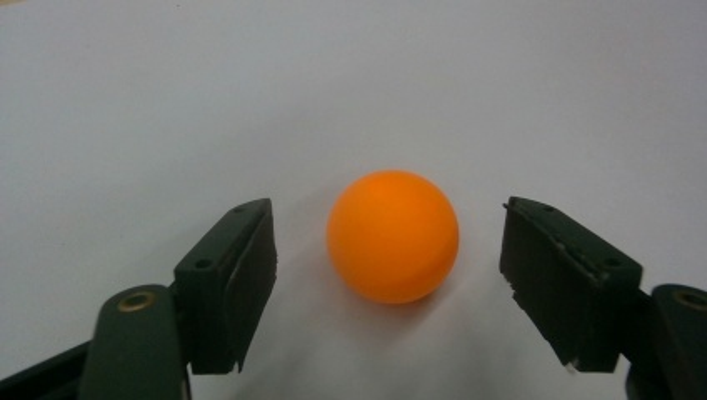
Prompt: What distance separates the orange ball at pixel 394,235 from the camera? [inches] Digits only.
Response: 3.8

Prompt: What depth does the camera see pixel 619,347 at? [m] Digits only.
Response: 0.066

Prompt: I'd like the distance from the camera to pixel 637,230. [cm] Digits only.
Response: 14.6

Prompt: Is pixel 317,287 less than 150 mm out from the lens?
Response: Yes

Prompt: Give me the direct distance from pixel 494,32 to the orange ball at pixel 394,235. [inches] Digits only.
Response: 6.9

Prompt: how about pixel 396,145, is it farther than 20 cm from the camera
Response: No

